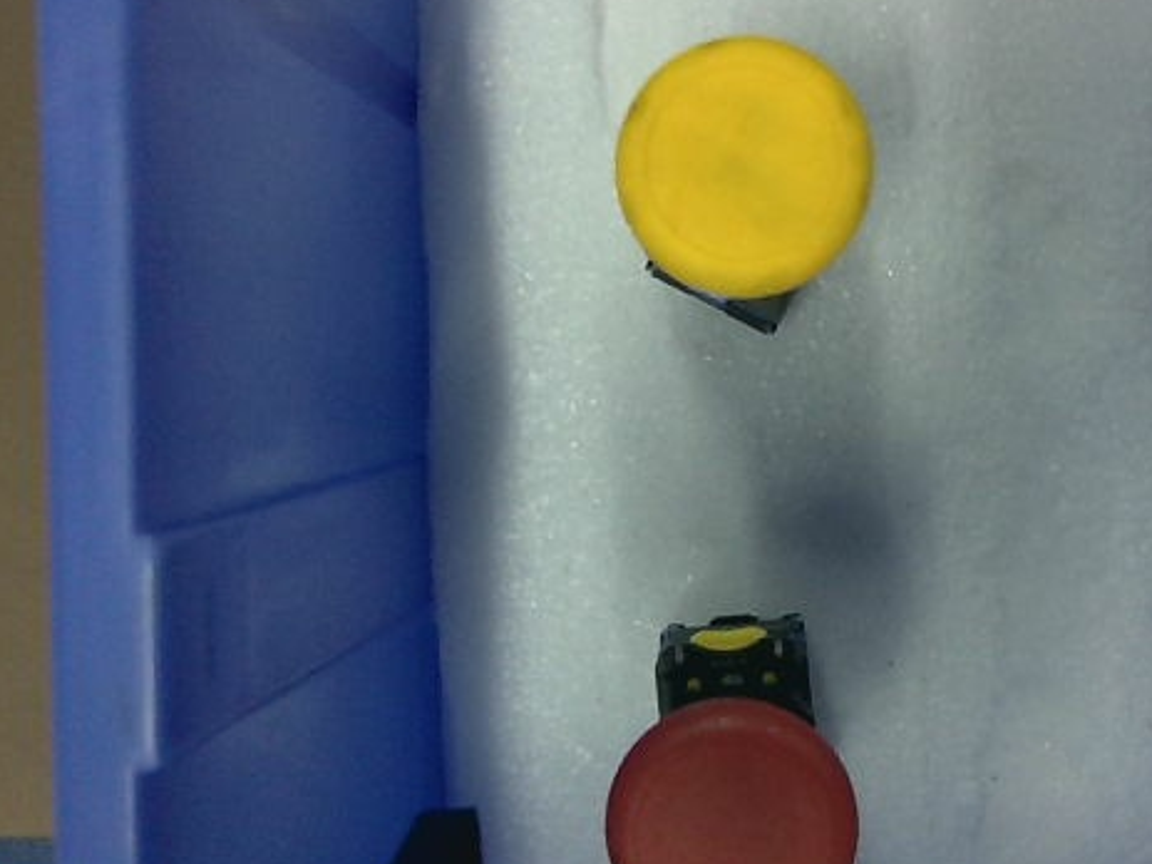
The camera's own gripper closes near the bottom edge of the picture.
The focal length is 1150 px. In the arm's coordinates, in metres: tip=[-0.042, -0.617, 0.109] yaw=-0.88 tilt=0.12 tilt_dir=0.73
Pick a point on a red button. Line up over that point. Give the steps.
Red button: pixel (733, 825)
Spot straight below the gripper: (818, 805)
Offset right in the picture ≈ -0.013 m
Offset up in the picture ≈ -0.003 m
Picture right, in the arm's axes = (cos(yaw), sin(yaw)) = (cos(-0.88), sin(-0.88)) = (0.637, -0.771)
Picture up, in the arm's axes = (-sin(yaw), cos(yaw)) = (0.771, 0.637)
Move = offset right × picture right + offset up × picture up = -0.013 × (0.637, -0.771) + (-0.003) × (0.771, 0.637) = (-0.011, 0.008) m
Goal = tip + move = (-0.042, -0.617) + (-0.011, 0.008) = (-0.053, -0.609) m
Distance to move = √((-0.011)² + 0.008²) = 0.014 m
Lined up before the move (within 0.02 m)? 0.014 < 0.02, so yes
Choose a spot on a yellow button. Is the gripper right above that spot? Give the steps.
Yellow button: pixel (746, 160)
Spot straight below the gripper: (818, 805)
Offset right in the picture ≈ -0.009 m
Offset up in the picture ≈ 0.097 m
Picture right, in the arm's axes = (cos(yaw), sin(yaw)) = (cos(-0.88), sin(-0.88)) = (0.637, -0.771)
Picture up, in the arm's axes = (-sin(yaw), cos(yaw)) = (0.771, 0.637)
Move = offset right × picture right + offset up × picture up = -0.009 × (0.637, -0.771) + 0.097 × (0.771, 0.637) = (0.069, 0.069) m
Goal = tip + move = (-0.042, -0.617) + (0.069, 0.069) = (0.027, -0.548) m
Distance to move = √(0.069² + 0.069²) = 0.098 m
Lined up (within 0.02 m)? 0.098 ≥ 0.02, so no
